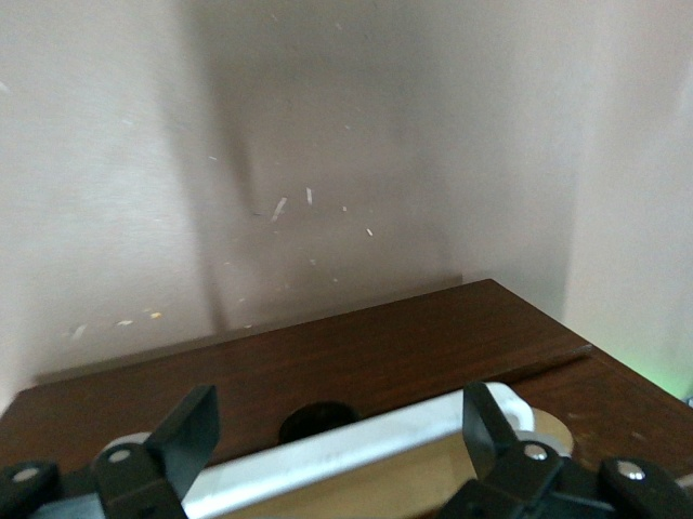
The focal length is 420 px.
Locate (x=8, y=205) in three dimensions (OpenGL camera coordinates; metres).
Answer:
(-0.182, 0.031, -0.221)

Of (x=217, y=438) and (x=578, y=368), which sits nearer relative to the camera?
(x=217, y=438)

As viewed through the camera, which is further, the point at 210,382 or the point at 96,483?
the point at 210,382

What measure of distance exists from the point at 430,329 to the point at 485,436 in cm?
14.9

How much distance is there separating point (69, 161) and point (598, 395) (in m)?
0.30

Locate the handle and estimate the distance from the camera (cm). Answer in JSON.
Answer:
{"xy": [357, 446], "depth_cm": 15.9}

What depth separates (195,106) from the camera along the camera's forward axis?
0.760ft

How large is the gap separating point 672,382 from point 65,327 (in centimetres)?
58.5

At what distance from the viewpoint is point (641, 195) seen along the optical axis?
0.35 metres

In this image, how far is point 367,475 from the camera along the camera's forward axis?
164 millimetres

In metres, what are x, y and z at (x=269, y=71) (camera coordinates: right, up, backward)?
(-0.046, 0.109, -0.237)

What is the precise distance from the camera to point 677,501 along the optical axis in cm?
8.8

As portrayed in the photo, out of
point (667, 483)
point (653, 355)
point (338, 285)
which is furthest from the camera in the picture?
point (653, 355)

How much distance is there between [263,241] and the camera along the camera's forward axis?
0.27 meters

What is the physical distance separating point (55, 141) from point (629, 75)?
15.04 inches

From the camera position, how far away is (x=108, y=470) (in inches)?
4.06

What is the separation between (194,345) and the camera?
0.28 m

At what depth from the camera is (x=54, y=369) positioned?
259 mm
